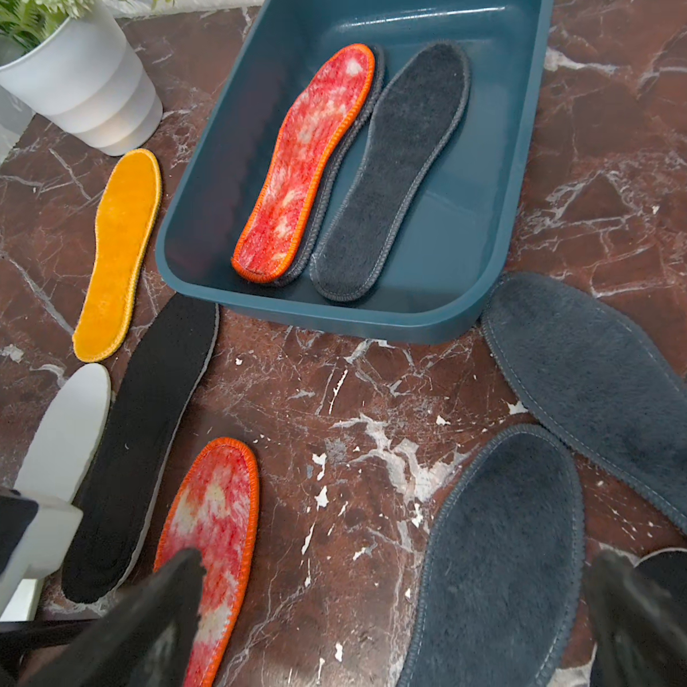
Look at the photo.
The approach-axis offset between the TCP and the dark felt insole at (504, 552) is 8.5cm.
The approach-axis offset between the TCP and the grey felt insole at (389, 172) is 28.7cm.
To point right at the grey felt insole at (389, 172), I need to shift 0.4cm left and 6.5cm up.
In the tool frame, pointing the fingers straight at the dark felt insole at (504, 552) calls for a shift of 6.3cm right and 10.8cm down.
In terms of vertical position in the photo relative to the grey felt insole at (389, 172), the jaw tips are further down.
